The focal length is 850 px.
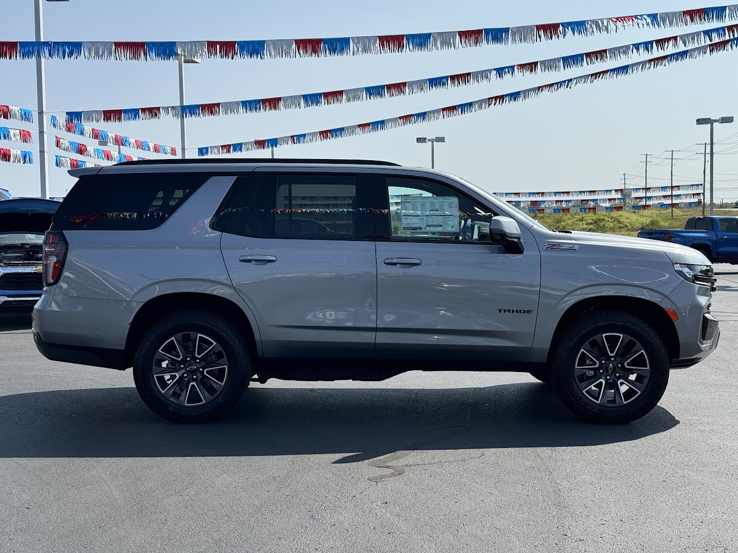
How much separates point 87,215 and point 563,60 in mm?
11716

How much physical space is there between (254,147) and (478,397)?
1985 cm

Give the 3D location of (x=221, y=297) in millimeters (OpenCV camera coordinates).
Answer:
(-1094, 158, 6277)

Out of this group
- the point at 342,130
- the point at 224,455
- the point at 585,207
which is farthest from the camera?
the point at 585,207

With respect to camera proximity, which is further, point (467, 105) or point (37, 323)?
point (467, 105)

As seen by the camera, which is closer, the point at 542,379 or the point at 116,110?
the point at 542,379

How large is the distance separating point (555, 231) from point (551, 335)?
0.89 meters

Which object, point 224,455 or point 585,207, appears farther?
point 585,207

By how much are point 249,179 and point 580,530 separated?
359 centimetres

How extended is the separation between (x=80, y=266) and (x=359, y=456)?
2.55 meters

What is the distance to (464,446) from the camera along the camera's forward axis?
5703 mm

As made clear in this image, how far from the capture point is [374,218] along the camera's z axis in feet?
20.6

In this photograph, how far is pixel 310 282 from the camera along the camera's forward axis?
20.1ft

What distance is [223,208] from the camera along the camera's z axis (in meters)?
6.32

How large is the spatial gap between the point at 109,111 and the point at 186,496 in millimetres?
17995

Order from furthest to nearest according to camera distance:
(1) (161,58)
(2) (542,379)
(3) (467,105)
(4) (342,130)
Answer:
(4) (342,130) > (3) (467,105) > (1) (161,58) > (2) (542,379)

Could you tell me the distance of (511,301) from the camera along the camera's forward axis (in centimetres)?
614

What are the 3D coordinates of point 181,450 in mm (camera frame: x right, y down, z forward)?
(-1236, 1152, 5598)

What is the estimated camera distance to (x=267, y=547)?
3895 millimetres

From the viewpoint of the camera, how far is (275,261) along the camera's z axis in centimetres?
616

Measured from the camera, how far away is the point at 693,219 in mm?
25312

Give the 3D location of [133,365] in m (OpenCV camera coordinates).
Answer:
(-1.73, 0.66, 6.23)

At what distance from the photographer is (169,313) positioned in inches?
250
